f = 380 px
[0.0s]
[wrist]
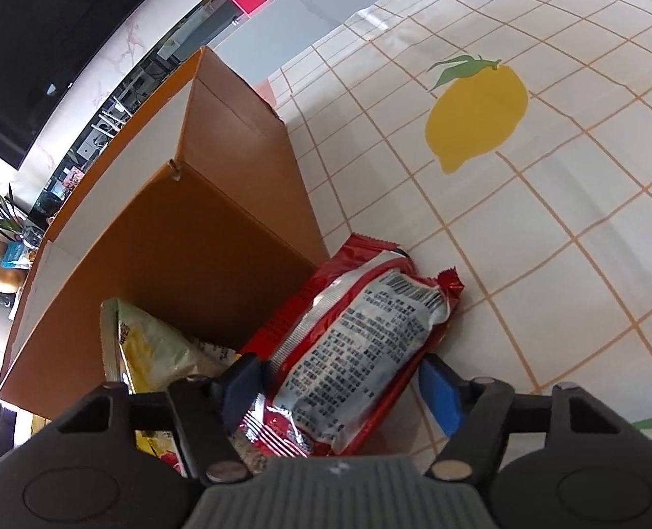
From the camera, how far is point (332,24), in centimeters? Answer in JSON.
{"answer_cm": 138.6}
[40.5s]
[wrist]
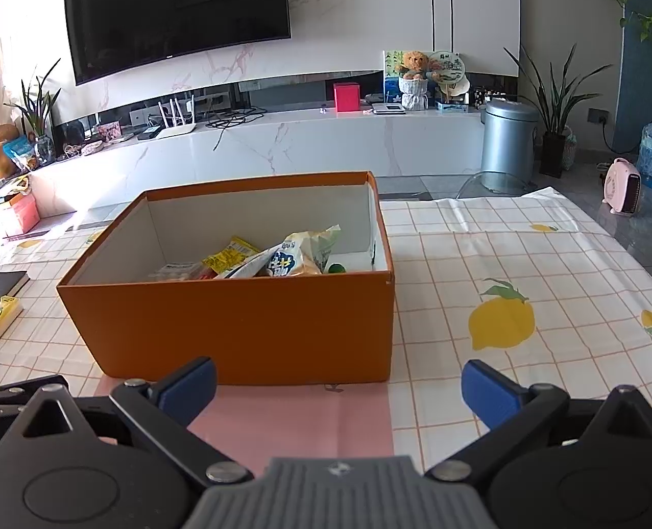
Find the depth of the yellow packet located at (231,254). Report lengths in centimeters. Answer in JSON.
{"answer_cm": 44.8}
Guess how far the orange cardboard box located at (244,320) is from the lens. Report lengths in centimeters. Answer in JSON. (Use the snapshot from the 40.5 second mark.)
{"answer_cm": 28.4}
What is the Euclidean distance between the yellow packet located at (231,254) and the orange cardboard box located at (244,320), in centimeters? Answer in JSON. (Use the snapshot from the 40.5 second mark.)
{"answer_cm": 18.0}
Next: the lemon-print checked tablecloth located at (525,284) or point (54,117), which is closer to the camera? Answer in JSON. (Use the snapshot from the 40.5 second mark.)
{"answer": "lemon-print checked tablecloth located at (525,284)"}
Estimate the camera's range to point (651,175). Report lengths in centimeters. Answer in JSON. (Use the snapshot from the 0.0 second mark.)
{"answer_cm": 13.0}
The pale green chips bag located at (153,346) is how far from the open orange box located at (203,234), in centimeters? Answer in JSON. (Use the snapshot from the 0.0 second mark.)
{"answer_cm": 6.4}
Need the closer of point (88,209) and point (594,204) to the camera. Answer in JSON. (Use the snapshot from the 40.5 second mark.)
{"answer": "point (594,204)"}
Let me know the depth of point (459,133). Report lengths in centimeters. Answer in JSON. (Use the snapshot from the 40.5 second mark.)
{"answer_cm": 165.6}
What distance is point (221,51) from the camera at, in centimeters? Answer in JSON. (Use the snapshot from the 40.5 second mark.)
{"answer_cm": 164.5}
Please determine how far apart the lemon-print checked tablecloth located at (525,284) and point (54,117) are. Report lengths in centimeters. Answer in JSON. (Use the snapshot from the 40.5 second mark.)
{"answer_cm": 249.2}
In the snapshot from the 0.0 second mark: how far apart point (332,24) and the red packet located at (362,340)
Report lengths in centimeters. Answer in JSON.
{"answer_cm": 162.1}
